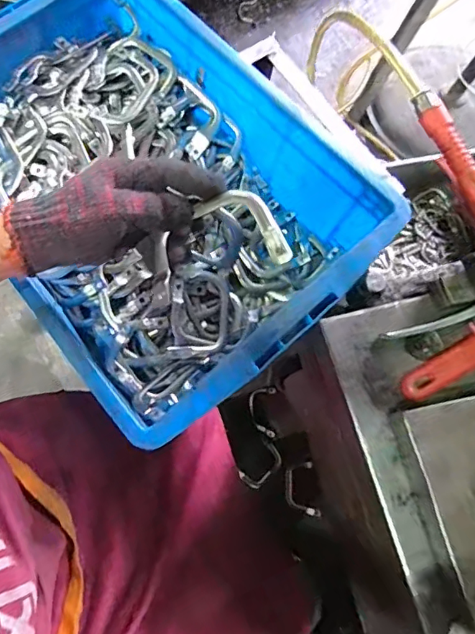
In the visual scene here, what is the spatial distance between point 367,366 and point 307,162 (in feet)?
0.785

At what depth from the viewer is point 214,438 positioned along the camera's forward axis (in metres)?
0.709

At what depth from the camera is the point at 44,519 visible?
45.9cm

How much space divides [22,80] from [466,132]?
1.286 meters

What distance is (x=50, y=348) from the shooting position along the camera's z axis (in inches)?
47.60

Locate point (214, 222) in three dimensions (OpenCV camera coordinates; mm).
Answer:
(-31, -118, 586)

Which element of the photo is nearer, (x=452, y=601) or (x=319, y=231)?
(x=452, y=601)

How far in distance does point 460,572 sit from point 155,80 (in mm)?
540

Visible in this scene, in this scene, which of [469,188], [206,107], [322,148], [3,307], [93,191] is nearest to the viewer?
[93,191]

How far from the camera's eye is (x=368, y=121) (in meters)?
1.497

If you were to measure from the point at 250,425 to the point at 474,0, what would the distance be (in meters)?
1.474

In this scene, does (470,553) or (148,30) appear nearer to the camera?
(470,553)

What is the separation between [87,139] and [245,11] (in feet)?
4.429

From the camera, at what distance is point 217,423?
72.3cm

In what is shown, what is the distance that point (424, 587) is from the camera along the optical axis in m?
0.408

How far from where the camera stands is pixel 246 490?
1175 mm

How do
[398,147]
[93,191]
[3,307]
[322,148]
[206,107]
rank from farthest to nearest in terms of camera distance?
[398,147] → [3,307] → [206,107] → [322,148] → [93,191]

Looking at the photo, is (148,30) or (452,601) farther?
(148,30)

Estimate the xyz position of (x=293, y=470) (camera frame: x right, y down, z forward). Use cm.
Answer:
(11.6, 34.0, 119.5)

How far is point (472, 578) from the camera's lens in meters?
0.390

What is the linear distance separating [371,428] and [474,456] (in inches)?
2.83

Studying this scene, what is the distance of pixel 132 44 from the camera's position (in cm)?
55.5

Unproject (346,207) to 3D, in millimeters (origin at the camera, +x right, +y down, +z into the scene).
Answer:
(119, -126, 559)
